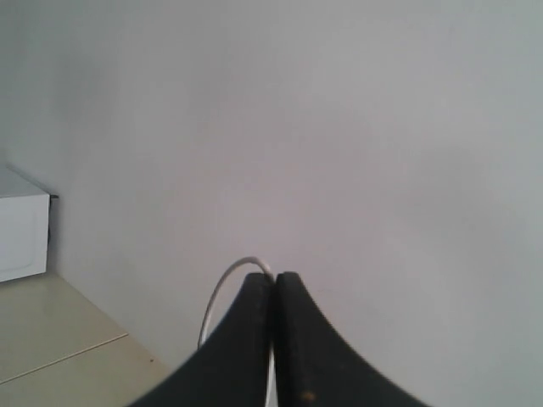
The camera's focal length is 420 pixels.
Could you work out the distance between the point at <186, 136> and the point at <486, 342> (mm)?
~613 mm.

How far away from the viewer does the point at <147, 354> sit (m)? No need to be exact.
~1.01 m.

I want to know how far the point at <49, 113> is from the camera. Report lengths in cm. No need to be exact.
~121 cm.

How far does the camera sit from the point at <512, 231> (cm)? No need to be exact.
~49 cm.

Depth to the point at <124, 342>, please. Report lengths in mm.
~1041 mm.

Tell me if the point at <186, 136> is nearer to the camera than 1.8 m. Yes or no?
Yes.

